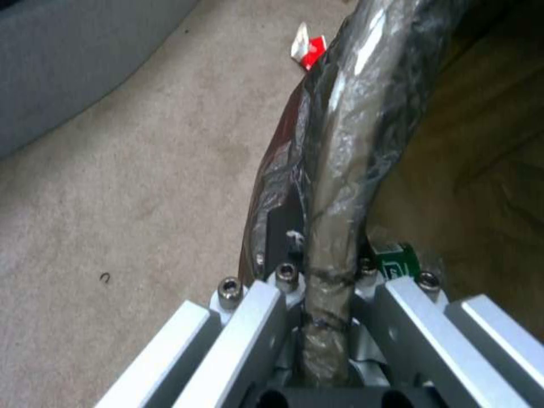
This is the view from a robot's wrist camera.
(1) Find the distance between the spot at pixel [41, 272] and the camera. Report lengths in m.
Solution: 0.412m from the camera.
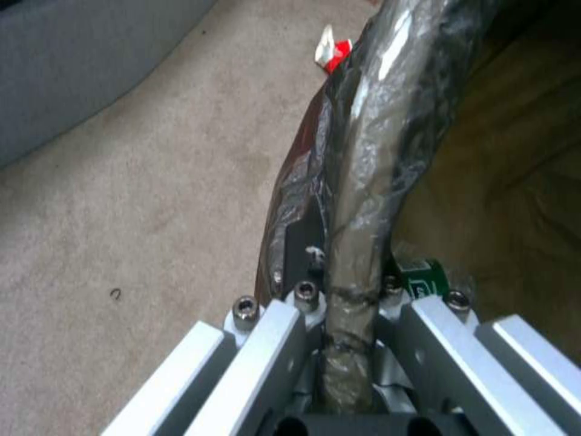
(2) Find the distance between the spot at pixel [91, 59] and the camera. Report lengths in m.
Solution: 0.545m from the camera.
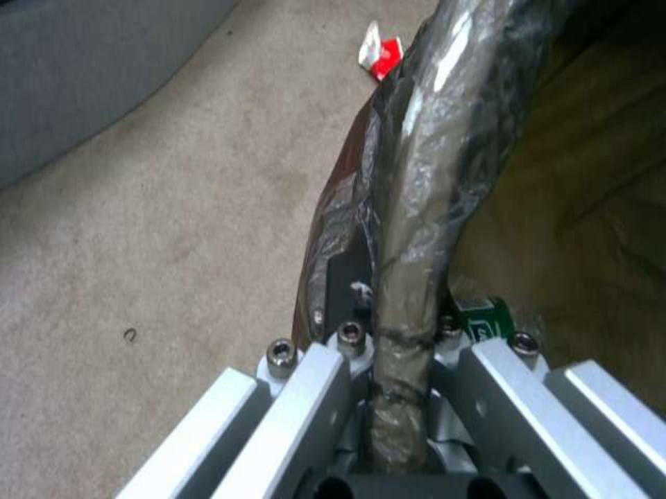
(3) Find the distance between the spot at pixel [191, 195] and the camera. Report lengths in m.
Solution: 0.542m from the camera.
